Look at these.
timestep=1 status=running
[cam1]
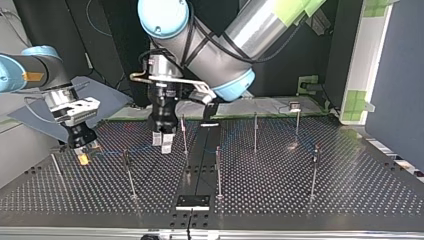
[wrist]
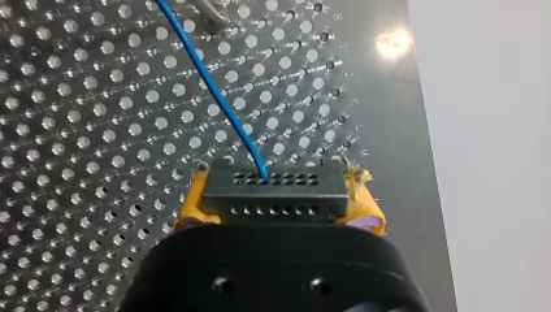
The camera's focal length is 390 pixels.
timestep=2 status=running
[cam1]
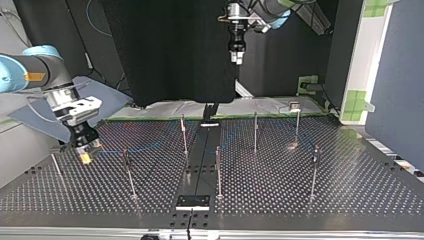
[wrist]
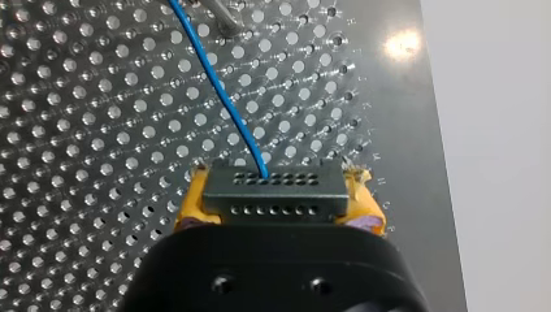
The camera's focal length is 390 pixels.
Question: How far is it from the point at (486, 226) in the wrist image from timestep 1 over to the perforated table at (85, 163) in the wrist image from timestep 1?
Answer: Around 35 cm

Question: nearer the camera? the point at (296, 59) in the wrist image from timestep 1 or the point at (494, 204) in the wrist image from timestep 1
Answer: The point at (296, 59) in the wrist image from timestep 1

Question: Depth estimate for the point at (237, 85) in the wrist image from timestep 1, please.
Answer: Around 31 cm

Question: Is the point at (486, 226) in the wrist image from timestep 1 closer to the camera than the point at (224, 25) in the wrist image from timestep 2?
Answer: No

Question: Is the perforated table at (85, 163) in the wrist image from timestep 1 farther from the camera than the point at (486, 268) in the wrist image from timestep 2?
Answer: No

